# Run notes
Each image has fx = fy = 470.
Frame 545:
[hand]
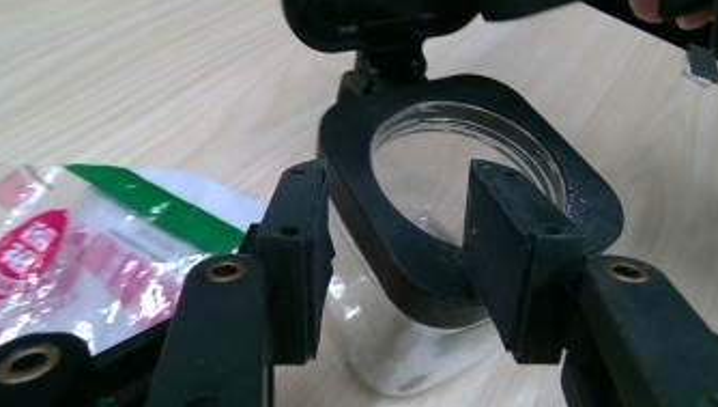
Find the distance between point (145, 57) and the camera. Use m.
0.269 meters.
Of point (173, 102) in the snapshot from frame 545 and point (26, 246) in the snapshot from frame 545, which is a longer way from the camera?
Point (173, 102) in the snapshot from frame 545.
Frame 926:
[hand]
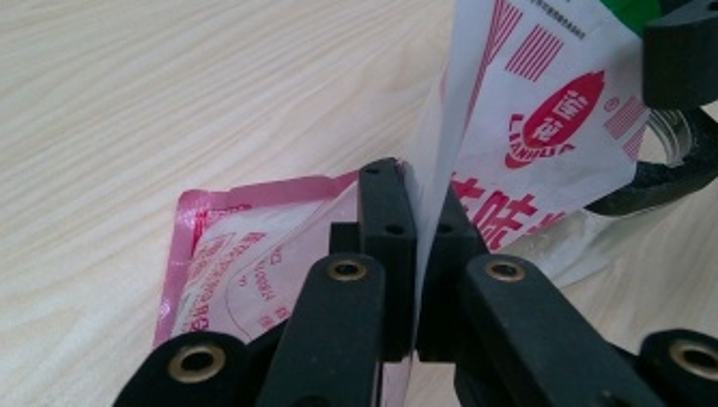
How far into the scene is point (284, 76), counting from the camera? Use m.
0.281 meters.
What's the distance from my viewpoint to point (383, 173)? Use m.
0.104 meters.
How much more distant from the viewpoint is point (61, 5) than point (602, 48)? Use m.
0.188 meters.
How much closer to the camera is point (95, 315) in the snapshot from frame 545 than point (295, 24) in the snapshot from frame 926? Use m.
0.187 meters.
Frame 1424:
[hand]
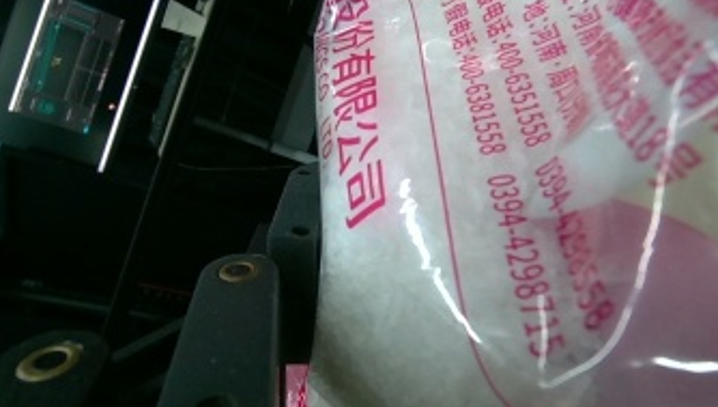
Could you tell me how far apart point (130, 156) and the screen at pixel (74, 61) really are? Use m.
0.326 meters.
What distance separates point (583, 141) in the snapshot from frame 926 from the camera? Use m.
0.121 meters.
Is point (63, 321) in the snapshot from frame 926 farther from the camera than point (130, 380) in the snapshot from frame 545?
Yes.
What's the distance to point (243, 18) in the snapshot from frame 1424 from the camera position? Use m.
1.592 meters.
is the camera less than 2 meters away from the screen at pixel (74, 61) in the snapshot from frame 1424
Yes.
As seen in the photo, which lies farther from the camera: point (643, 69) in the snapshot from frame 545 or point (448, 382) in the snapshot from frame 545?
Point (643, 69) in the snapshot from frame 545.
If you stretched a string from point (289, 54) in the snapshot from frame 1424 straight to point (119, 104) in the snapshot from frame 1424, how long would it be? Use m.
0.588 meters.
